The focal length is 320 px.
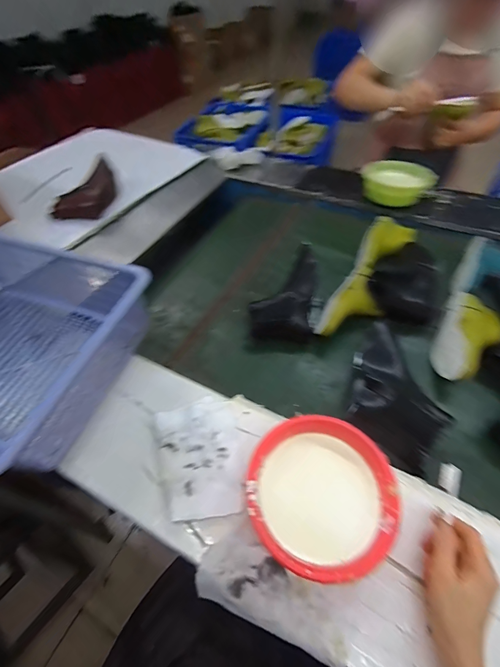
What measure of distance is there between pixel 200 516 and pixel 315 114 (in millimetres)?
2155

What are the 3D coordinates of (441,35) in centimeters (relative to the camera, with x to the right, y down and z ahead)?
(56.0, -87.1, 92.3)

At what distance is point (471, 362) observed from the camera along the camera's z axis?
565mm

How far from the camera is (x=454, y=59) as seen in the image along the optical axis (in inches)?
37.15

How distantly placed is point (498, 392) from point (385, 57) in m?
1.060

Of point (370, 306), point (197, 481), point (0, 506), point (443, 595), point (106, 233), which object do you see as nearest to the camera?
point (443, 595)

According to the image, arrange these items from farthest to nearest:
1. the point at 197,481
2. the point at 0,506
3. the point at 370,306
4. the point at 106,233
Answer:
the point at 106,233, the point at 0,506, the point at 370,306, the point at 197,481

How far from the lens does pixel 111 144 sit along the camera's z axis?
1122 mm

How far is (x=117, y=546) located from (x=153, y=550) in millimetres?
123

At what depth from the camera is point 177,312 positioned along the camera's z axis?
762mm

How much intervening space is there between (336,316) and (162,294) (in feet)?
1.437

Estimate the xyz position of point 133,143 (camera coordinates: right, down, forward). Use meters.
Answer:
(-0.426, -0.695, 1.154)

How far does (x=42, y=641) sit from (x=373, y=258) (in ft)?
4.757

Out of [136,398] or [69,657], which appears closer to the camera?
[136,398]

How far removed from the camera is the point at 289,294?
69.6 centimetres

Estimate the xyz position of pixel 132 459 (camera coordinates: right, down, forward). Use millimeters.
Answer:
(-199, 212, 533)

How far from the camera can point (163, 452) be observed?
1.684 feet

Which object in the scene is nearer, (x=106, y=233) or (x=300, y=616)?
(x=300, y=616)

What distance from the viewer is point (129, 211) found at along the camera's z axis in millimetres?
979

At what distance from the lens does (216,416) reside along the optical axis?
54.3cm

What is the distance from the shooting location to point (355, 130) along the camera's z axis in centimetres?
220.8

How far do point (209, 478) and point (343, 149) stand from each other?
248.3 cm

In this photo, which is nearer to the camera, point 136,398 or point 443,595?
point 443,595
